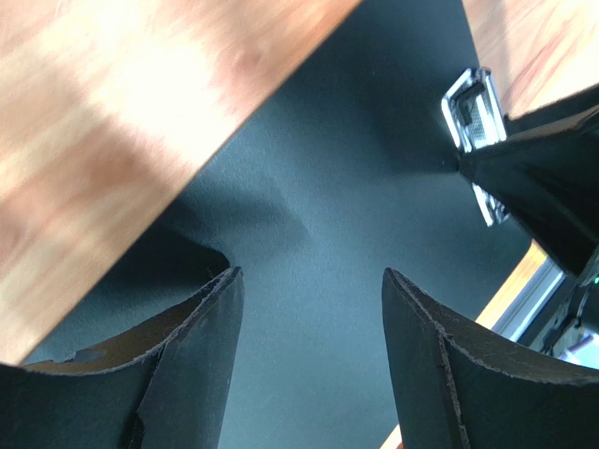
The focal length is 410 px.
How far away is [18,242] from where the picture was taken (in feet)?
0.366

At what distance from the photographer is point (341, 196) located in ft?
0.562

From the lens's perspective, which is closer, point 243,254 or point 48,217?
point 48,217

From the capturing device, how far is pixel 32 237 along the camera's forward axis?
0.113m

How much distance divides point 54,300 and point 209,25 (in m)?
0.092

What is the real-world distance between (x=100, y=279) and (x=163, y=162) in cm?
4.1

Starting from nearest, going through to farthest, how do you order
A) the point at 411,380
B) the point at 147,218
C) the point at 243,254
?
the point at 411,380 < the point at 147,218 < the point at 243,254

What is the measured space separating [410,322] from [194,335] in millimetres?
55

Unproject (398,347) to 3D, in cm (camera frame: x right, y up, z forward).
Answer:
(2.9, -3.6, 11.9)

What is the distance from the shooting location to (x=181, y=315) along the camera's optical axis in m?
0.097

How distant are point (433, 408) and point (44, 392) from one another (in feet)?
0.242

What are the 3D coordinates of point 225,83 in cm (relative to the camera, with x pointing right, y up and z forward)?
(-2.3, 4.4, 12.9)

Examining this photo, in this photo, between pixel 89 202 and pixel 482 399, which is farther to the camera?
pixel 89 202

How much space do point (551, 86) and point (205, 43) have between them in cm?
21.2

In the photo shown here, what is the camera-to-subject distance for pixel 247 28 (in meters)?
0.127

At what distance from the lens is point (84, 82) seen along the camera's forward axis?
0.108m

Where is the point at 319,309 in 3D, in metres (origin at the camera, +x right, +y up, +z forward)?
(0.009, -0.039, 0.187)

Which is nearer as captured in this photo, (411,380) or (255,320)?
(411,380)

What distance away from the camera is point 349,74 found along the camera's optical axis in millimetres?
154

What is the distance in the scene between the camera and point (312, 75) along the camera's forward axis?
5.71 inches

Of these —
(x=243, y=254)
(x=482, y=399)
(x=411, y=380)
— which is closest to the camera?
(x=482, y=399)

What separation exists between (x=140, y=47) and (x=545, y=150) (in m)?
0.149

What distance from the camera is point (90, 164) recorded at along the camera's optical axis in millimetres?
115
